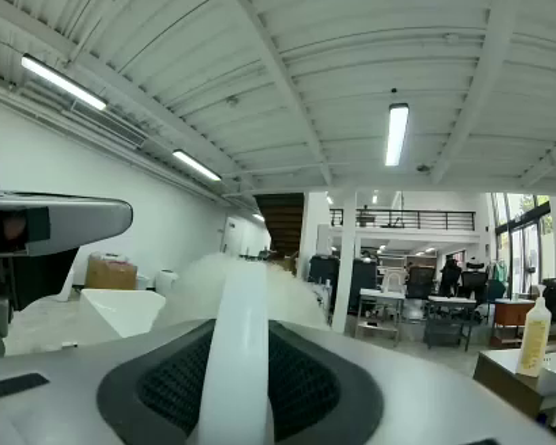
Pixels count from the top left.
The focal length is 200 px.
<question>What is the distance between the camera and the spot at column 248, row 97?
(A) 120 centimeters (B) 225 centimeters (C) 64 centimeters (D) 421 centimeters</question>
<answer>B</answer>
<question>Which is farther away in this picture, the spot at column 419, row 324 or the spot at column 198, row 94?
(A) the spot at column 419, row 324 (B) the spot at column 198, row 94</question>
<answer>A</answer>
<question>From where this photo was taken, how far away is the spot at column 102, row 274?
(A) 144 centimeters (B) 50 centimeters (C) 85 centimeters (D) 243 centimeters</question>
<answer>D</answer>
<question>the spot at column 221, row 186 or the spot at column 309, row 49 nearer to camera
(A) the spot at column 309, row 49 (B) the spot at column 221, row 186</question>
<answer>A</answer>
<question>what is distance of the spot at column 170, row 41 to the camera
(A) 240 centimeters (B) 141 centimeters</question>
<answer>B</answer>
